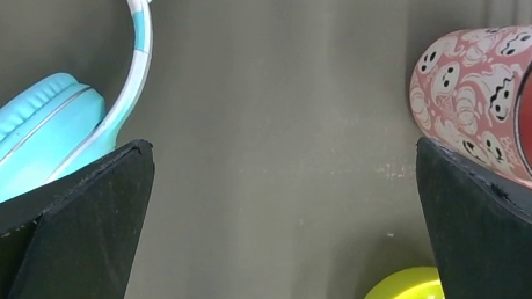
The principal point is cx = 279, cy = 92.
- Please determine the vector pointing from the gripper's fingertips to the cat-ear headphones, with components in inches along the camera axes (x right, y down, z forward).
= (-4.6, -0.1, 2.7)
